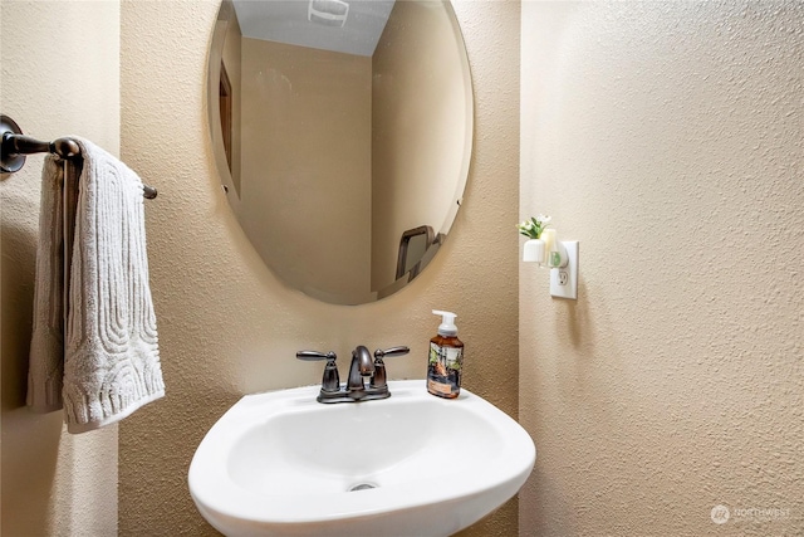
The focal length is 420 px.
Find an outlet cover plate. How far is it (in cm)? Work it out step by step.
Pixel: (567, 274)
Opposite edges: (562, 297), (573, 240)
Apparent size = √((573 - 562)² + (297 - 240)²) = 58 px
Physical size ≈ 11.2 cm
Depth = focal length · physical size / apparent size = 420 · 11.2 / 58 = 81.1 cm
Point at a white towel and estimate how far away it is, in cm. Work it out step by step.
Pixel: (93, 297)
Opposite edges: (93, 143), (96, 428)
Apparent size = √((96 - 93)² + (428 - 143)²) = 285 px
Physical size ≈ 38.3 cm
Depth = focal length · physical size / apparent size = 420 · 38.3 / 285 = 56.4 cm
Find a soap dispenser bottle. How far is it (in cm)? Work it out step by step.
Pixel: (445, 359)
Opposite edges: (445, 398), (446, 312)
Apparent size = √((446 - 445)² + (398 - 312)²) = 86 px
Physical size ≈ 16.8 cm
Depth = focal length · physical size / apparent size = 420 · 16.8 / 86 = 82.0 cm
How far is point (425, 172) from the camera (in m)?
0.940
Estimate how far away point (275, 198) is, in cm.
85.7
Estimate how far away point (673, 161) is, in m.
0.626
